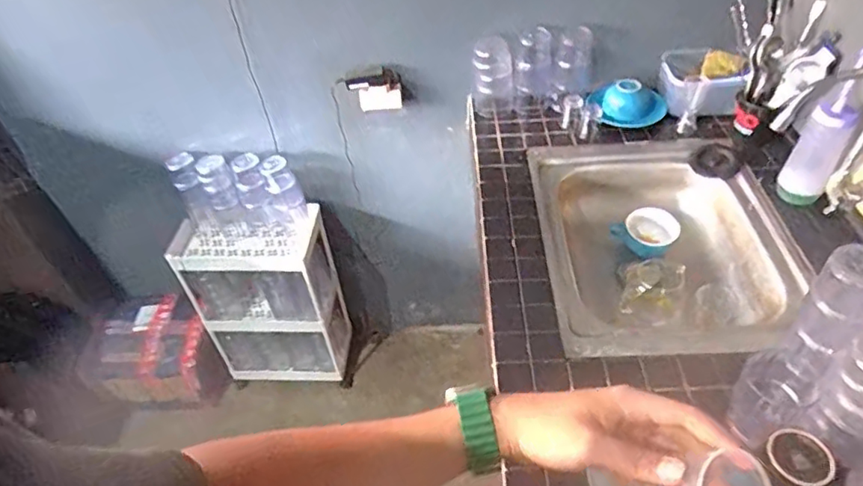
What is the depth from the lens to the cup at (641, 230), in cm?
109.1
